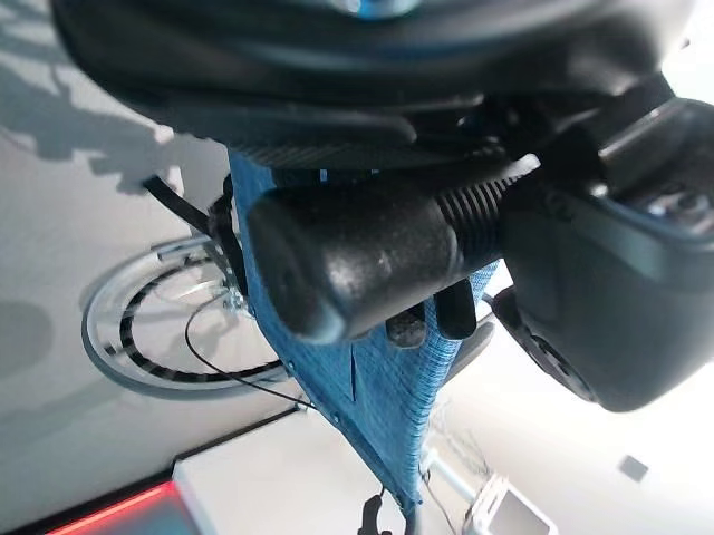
Q: is the point at (44, 319) more distant from the lens than the point at (570, 356)
Write 1 for yes and 0 for no.
A: 1
Q: Looking at this photo, what's the depth of the point at (634, 73)? Reply in plain English.
A: Relative to the camera, the point at (634, 73) sits at a depth of 55 mm.
Q: Give the depth of the point at (58, 259) relative to the camera. Reply in plain English.
A: The camera sees the point at (58, 259) at a depth of 674 mm.
Q: Next, the distance between the point at (570, 356) and the point at (416, 468). Reply in plain English.
A: A straight line from the point at (570, 356) to the point at (416, 468) would be 228 mm long.
Q: Okay, the point at (547, 274) versus the point at (416, 468): which one's closer to the camera? Reply in plain English.
A: In the depth comparison of the point at (547, 274) and the point at (416, 468), the closer one is the point at (547, 274).
